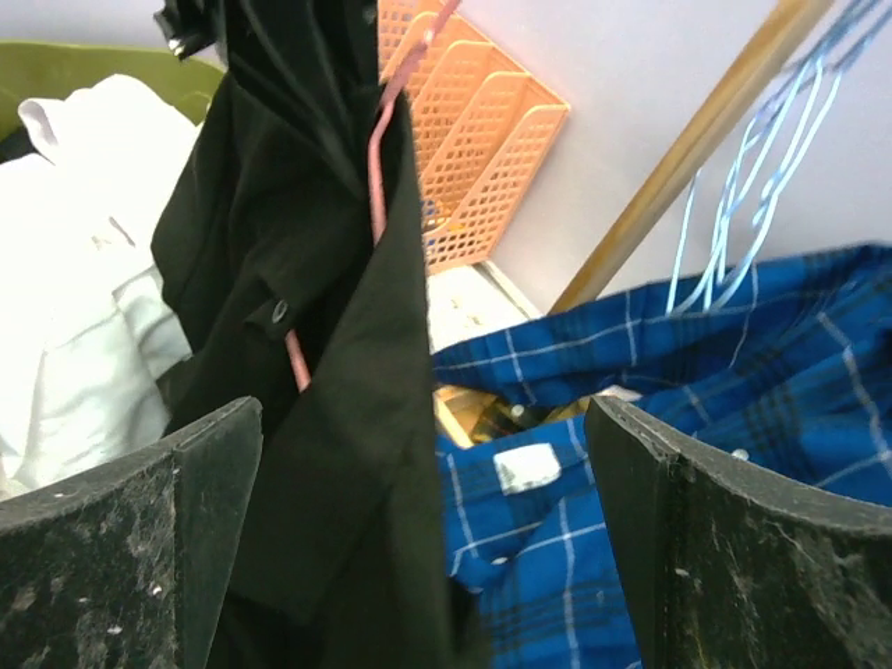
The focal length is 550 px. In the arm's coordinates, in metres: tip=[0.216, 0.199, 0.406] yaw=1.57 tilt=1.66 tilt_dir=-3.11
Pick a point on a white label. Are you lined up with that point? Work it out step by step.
White label: at (524, 467)
Spot straight below the gripper: (354, 532)
Error right in the image ≈ 0.199 m
Error up in the image ≈ 0.191 m
Image right, in the arm's axes = (cos(yaw), sin(yaw)) = (cos(1.57), sin(1.57)) = (0.001, 1.000)
Image up, in the arm's axes = (-sin(yaw), cos(yaw)) = (-1.000, 0.001)
Move = error right × image right + error up × image up = 0.199 × (0.001, 1.000) + 0.191 × (-1.000, 0.001) = (-0.191, 0.199) m
Target = tip + move = (0.216, 0.199) + (-0.191, 0.199) = (0.025, 0.398) m
Distance to move = √((-0.191)² + 0.199²) = 0.276 m
Lined up (within 0.02 m)? 0.276 ≥ 0.02, so no
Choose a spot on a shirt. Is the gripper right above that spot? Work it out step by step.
Shirt: at (775, 377)
Spot straight below the gripper: (354, 532)
Error right in the image ≈ 0.363 m
Error up in the image ≈ 0.214 m
Image right, in the arm's axes = (cos(yaw), sin(yaw)) = (cos(1.57), sin(1.57)) = (0.001, 1.000)
Image up, in the arm's axes = (-sin(yaw), cos(yaw)) = (-1.000, 0.001)
Move = error right × image right + error up × image up = 0.363 × (0.001, 1.000) + 0.214 × (-1.000, 0.001) = (-0.214, 0.363) m
Target = tip + move = (0.216, 0.199) + (-0.214, 0.363) = (0.002, 0.562) m
Distance to move = √((-0.214)² + 0.363²) = 0.421 m
Lined up (within 0.02 m)? 0.421 ≥ 0.02, so no
